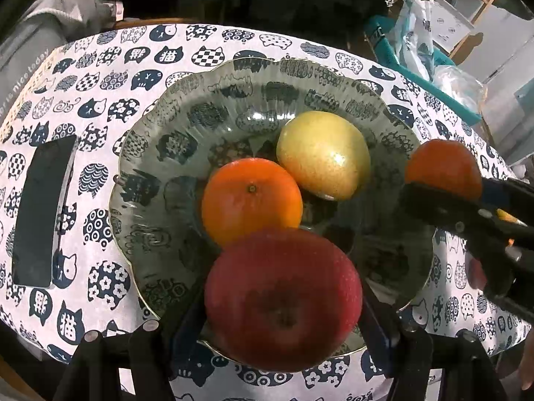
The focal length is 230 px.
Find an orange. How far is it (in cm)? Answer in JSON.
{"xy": [251, 195], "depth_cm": 12.8}
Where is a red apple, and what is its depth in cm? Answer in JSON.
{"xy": [283, 294], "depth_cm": 7.5}
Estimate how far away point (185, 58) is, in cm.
20.4
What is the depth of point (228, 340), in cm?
7.6
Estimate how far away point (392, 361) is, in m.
0.060
